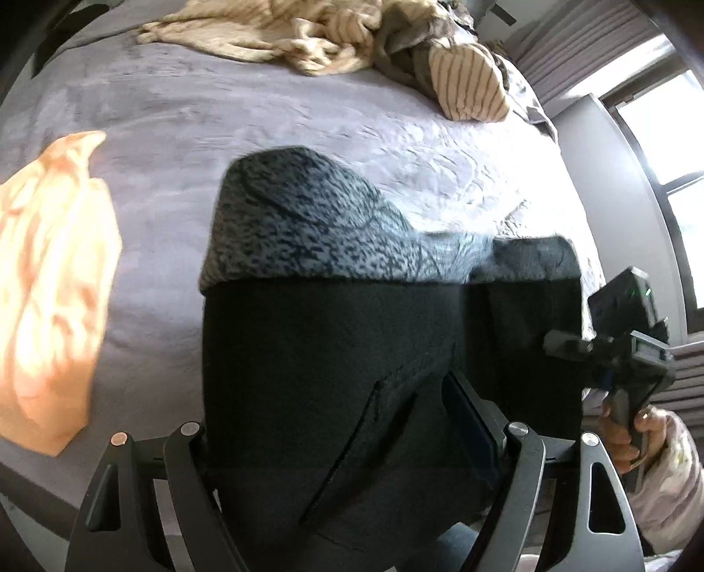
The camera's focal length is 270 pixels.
The image puts the spot at pixel (207,89) at a depth of 240 mm.
The distance from the camera to the spot at pixel (165,210) is 205 mm.
The camera depth at the spot at pixel (477,193) is 371 mm.
